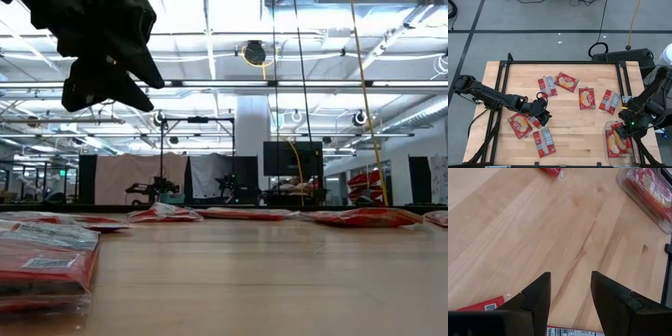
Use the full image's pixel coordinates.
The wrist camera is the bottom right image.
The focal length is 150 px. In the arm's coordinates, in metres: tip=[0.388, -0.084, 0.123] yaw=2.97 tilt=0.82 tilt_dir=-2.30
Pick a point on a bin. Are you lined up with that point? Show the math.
Bin: at (651, 197)
Spot straight below the gripper: (521, 290)
Error right in the picture ≈ 0.292 m
Error up in the picture ≈ 0.225 m
Picture right, in the arm's axes = (cos(yaw), sin(yaw)) = (cos(2.97), sin(2.97)) = (-0.985, 0.171)
Picture up, in the arm's axes = (-sin(yaw), cos(yaw)) = (-0.171, -0.985)
Move = error right * picture right + error up * picture up = 0.292 * (-0.985, 0.171) + 0.225 * (-0.171, -0.985) = (-0.326, -0.172) m
Target = tip + move = (0.388, -0.084) + (-0.326, -0.172) = (0.062, -0.256) m
Length of the move = sqrt((-0.326)^2 + (-0.172)^2) = 0.369 m
Lined up (within 0.02 m)? 0.369 >= 0.02, so no
